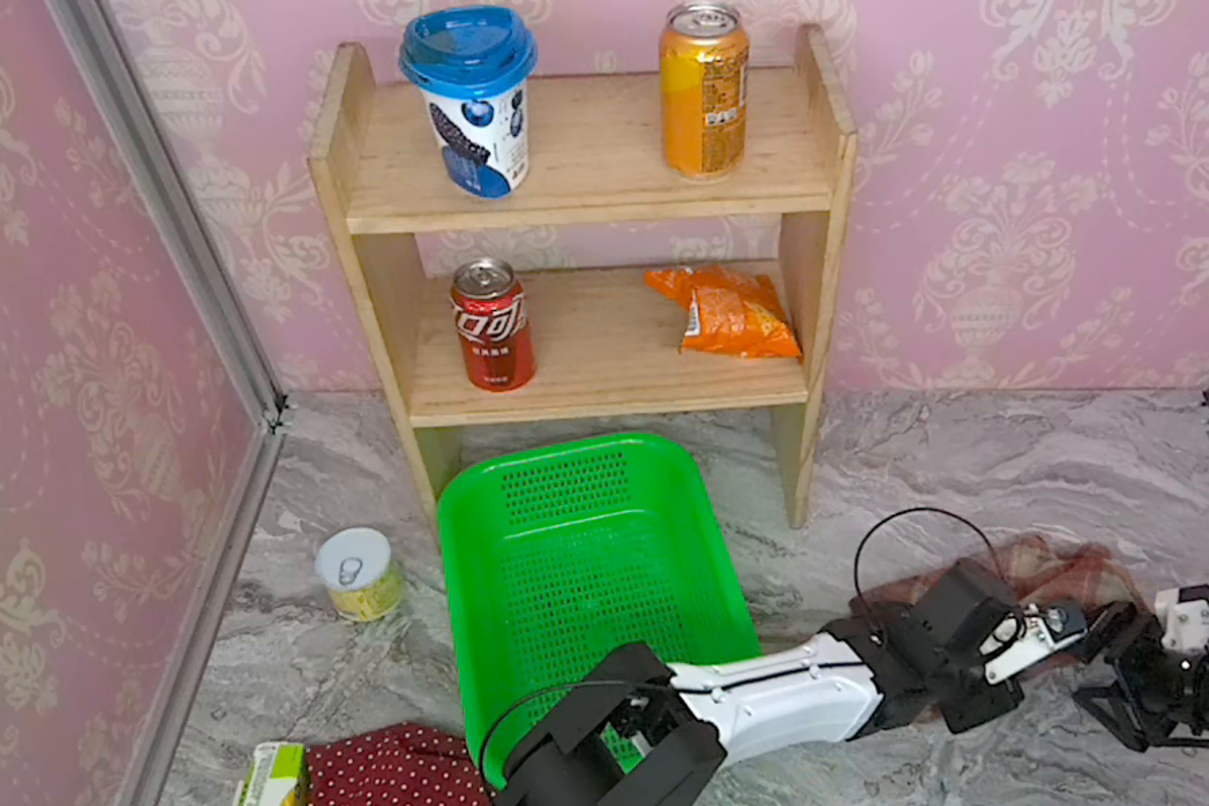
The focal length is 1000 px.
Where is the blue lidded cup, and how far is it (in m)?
(471, 66), 0.690 m
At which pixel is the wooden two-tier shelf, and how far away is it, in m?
(534, 250), 1.098 m
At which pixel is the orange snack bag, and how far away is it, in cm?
(729, 312), 91.9 cm
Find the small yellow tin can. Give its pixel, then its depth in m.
(360, 573), 1.003 m
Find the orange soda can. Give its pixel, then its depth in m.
(706, 47), 0.703 m
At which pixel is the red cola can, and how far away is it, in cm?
(489, 301), 85.9 cm
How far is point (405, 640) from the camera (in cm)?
102.1
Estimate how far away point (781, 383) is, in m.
0.943
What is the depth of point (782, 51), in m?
0.910
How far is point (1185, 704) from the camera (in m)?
0.800
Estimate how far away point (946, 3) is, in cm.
88.7
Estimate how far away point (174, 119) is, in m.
0.985
